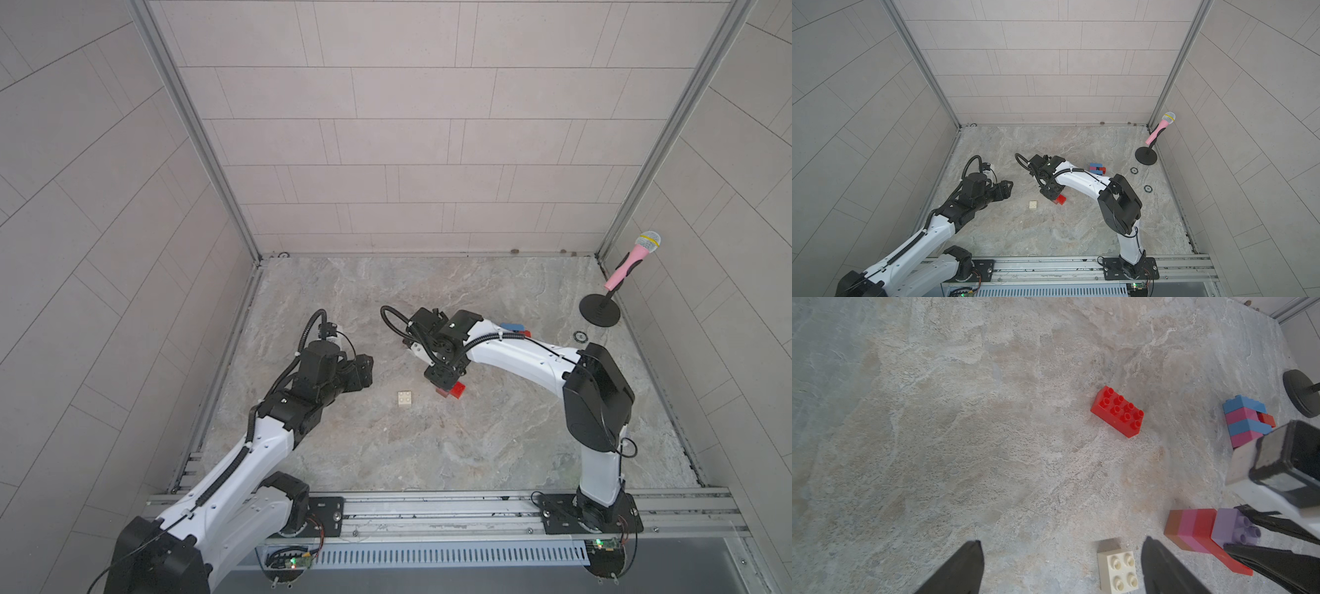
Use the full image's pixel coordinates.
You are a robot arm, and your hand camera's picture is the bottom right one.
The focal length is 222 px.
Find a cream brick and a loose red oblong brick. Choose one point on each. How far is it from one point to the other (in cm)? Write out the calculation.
Cream brick: at (1118, 568), depth ≈ 21.1 cm
Loose red oblong brick: at (1118, 412), depth ≈ 26.0 cm
Gap across the image ≈ 14.1 cm
Depth gap = 26.0 - 21.1 = 4.9 cm
Total distance = sqrt(gap across the image^2 + depth gap^2) = sqrt(14.1^2 + 4.9^2) = 14.9 cm
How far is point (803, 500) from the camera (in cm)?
15.4
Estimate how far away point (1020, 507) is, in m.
0.207
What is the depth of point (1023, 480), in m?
0.215
